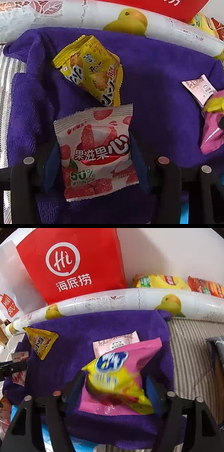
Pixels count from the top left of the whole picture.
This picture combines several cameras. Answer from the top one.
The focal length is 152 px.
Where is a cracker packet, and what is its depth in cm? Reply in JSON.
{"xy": [91, 69], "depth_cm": 13.4}
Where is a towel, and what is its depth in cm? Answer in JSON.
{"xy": [160, 94], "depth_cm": 19.6}
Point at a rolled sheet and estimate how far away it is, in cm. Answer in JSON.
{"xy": [0, 20], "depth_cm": 12.5}
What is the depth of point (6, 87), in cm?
15.1
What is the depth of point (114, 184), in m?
0.105
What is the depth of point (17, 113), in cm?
10.9
